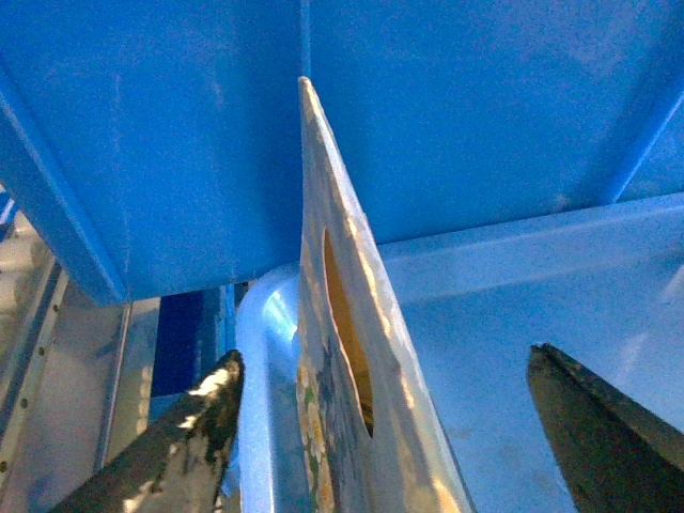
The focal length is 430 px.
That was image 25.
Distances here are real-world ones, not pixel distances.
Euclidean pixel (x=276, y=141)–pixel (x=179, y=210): 5.5 centimetres
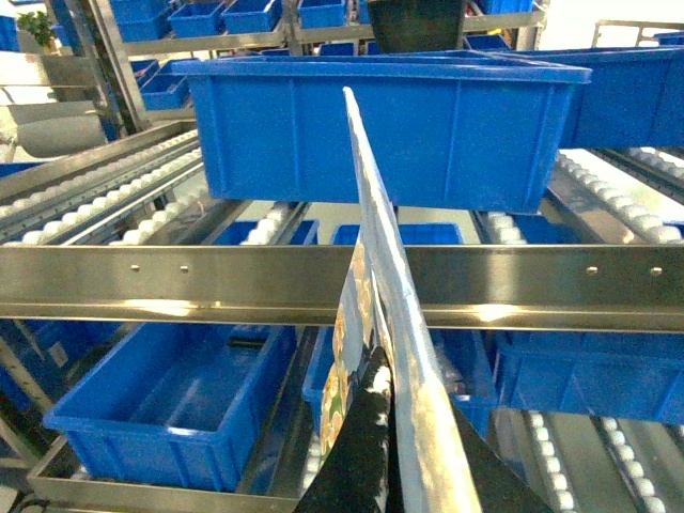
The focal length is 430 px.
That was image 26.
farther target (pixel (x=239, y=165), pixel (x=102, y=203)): pixel (x=102, y=203)
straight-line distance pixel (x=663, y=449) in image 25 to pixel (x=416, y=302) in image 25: 18.1 centimetres
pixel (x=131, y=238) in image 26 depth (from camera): 56.3 centimetres
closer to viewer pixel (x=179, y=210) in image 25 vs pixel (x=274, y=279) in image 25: pixel (x=179, y=210) in image 25
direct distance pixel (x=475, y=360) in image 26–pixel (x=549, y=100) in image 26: 54.5 centimetres
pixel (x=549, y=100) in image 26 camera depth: 47.4 centimetres
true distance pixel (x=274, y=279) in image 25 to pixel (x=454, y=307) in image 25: 10.4 centimetres
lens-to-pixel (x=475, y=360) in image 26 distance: 87.1 centimetres
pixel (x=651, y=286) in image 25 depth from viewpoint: 26.6 centimetres
